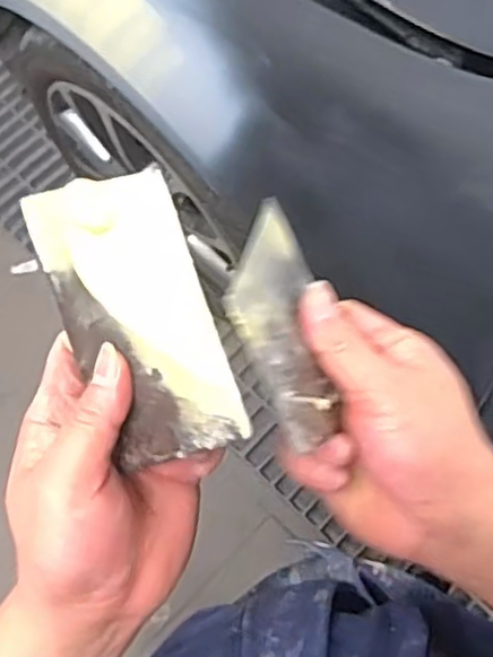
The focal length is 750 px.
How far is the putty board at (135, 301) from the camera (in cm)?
29.2
